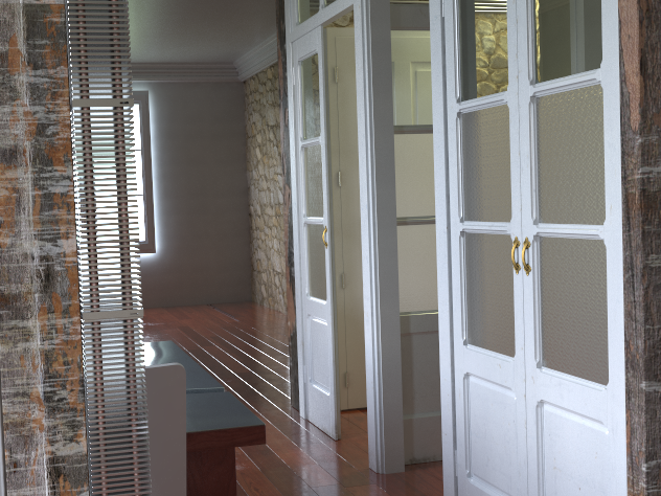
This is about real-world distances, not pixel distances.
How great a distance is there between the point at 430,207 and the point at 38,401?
2972 mm

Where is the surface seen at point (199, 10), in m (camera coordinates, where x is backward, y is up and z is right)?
(-8.25, 2.13, -1.18)

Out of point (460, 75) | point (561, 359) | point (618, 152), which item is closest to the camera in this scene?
point (618, 152)

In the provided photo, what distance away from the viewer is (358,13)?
425 cm

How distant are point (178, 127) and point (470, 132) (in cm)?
849

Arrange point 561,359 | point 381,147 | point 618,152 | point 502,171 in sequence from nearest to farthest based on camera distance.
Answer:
1. point 618,152
2. point 561,359
3. point 502,171
4. point 381,147

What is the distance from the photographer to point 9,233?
5.52 feet

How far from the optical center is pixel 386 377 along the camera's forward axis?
4.30 metres

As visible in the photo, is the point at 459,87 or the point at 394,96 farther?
the point at 394,96

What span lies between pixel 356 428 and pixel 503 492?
1.99 m

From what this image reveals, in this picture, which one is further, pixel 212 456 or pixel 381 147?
pixel 381 147

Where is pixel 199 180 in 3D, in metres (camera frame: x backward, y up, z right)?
(-11.53, 0.85, -1.65)

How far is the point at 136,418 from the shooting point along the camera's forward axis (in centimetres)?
175

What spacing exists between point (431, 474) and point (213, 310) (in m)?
6.89

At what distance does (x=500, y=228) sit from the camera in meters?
3.14

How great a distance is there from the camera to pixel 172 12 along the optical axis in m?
8.23

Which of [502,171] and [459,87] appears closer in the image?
[502,171]

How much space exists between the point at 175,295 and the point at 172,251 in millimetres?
552

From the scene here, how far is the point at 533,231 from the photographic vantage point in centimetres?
294

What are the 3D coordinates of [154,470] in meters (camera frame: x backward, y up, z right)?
(-2.20, -0.53, -0.42)

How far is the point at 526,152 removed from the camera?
296 cm

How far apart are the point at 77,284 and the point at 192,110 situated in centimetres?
999

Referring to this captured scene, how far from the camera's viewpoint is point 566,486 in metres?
2.86
